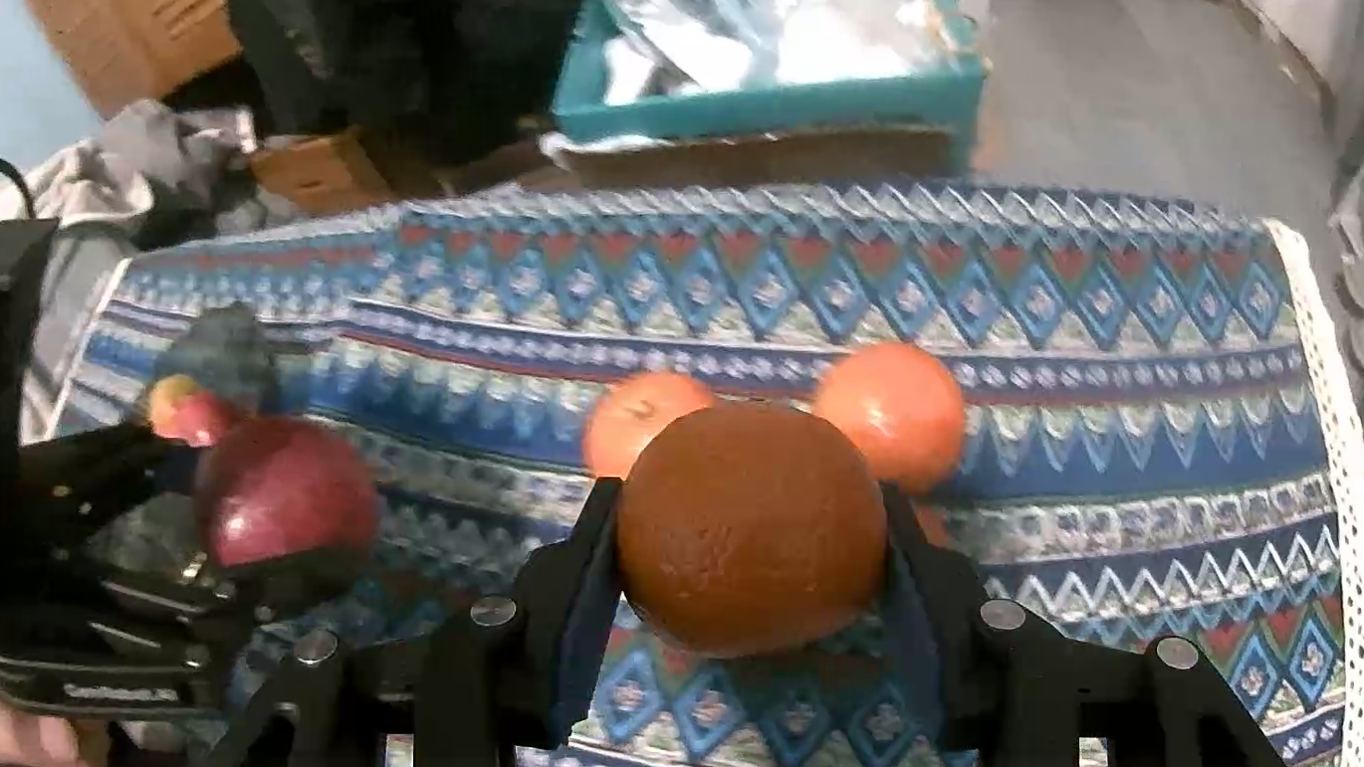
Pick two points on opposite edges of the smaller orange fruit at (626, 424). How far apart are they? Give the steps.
Actual size ≈ 5.6 cm
Edges: (584, 459), (686, 376)
Size in pixels = √((686 − 584)² + (459 − 376)²) = 132 px
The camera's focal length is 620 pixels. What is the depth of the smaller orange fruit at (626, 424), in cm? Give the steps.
Distance from the camera = focal length × actual size ÷ size in pixels = 620 × 5.6 ÷ 132 = 26.3 cm
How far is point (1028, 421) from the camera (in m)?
0.272
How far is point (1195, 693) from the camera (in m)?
0.053
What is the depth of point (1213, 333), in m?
0.264
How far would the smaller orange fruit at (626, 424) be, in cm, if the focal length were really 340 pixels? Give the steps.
Distance from the camera = focal length × actual size ÷ size in pixels = 340 × 5.6 ÷ 132 = 14.4 cm
